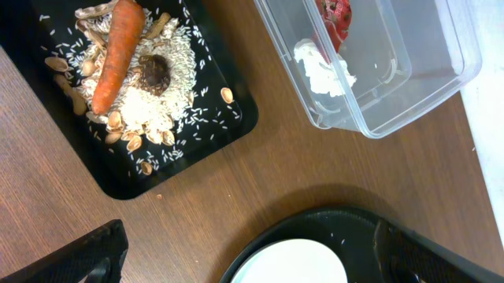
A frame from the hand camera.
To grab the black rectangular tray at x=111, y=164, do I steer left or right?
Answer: left
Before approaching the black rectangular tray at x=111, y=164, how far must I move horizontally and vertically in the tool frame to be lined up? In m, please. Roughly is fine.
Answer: 0.16 meters to the left, then 0.08 meters down
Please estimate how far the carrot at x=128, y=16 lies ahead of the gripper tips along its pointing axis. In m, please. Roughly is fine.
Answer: about 0.22 meters
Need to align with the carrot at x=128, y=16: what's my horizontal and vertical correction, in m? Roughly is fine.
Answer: 0.13 meters to the left, then 0.07 meters up
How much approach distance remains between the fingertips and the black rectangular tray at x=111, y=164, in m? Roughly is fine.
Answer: about 0.18 meters
